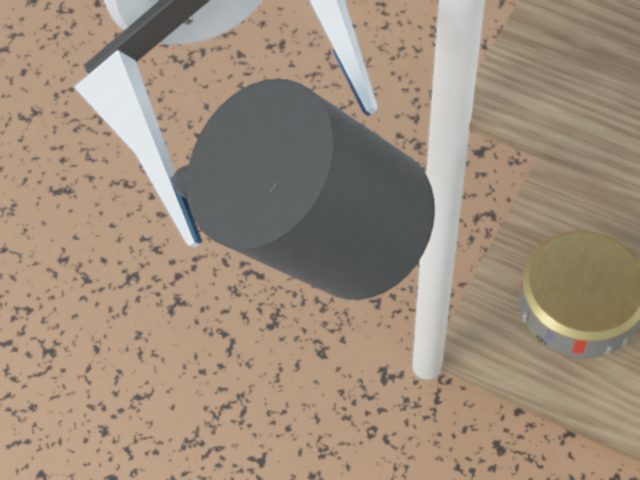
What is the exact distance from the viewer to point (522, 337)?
0.887 meters

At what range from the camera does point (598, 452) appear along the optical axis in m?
0.849

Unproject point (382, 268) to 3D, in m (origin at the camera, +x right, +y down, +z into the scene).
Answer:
(0.025, 0.011, 0.518)

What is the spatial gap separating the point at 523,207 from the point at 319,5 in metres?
0.434

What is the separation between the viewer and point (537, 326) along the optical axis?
868 millimetres

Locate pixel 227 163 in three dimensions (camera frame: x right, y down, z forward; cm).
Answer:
(-3.6, -2.9, 49.7)

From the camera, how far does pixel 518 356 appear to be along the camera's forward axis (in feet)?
2.886

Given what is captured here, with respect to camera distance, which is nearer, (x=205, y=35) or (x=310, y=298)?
(x=205, y=35)

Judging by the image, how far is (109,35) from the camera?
1.047 metres

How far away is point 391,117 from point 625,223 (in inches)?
7.70

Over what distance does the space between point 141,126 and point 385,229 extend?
13.8 cm

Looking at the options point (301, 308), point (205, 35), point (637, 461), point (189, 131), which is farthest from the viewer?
point (189, 131)

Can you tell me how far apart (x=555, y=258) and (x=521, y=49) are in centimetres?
25.0

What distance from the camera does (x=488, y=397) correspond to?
2.860 ft

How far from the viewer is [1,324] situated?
0.912 meters

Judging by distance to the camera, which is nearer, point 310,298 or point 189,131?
point 310,298

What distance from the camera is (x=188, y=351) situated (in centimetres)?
89.6
